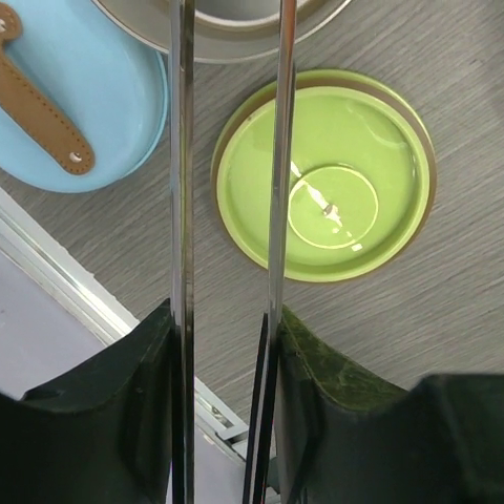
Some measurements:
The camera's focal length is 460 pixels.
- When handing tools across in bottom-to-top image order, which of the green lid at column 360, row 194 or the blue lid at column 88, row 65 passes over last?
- The blue lid.
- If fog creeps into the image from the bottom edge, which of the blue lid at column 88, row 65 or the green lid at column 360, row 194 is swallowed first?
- The green lid.
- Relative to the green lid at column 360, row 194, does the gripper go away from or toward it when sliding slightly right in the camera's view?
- Toward.
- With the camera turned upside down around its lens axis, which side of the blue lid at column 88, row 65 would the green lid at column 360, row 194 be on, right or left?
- Left.
